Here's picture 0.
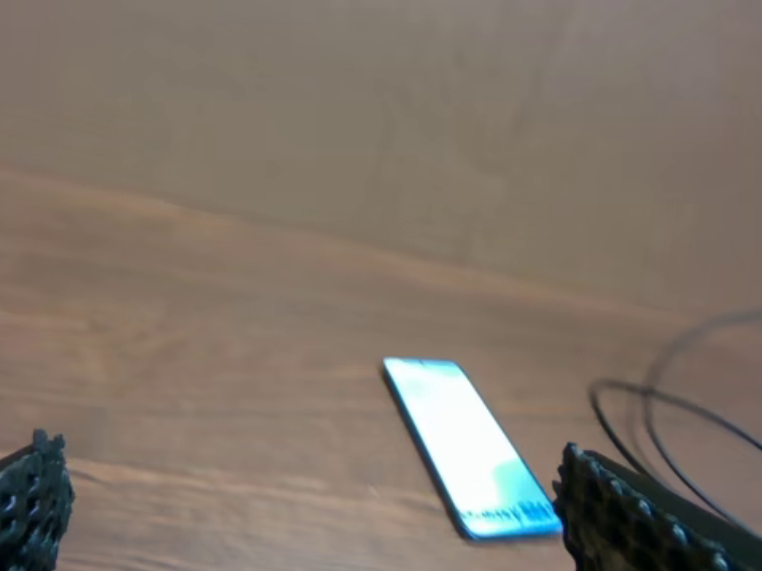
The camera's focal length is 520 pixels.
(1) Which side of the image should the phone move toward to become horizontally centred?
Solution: left
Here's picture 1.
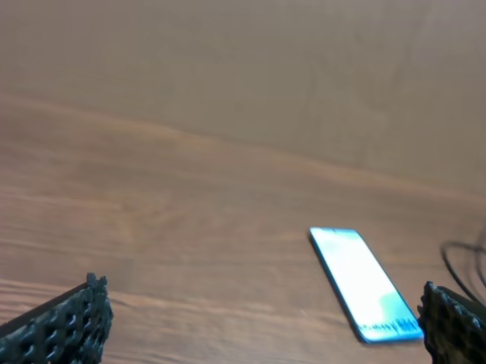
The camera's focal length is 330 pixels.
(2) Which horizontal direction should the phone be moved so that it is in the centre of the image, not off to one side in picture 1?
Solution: left
